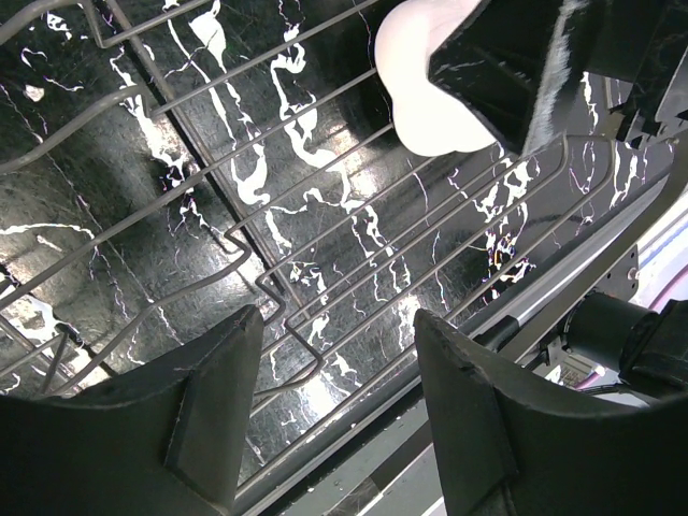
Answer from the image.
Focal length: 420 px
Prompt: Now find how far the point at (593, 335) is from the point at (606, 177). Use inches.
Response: 5.6 inches

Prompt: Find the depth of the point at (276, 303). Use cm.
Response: 25.5 centimetres

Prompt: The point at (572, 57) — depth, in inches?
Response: 5.1 inches

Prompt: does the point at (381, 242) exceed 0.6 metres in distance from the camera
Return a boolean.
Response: false

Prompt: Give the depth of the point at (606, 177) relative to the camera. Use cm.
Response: 37.3 centimetres

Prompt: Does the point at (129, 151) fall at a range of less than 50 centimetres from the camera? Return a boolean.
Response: true

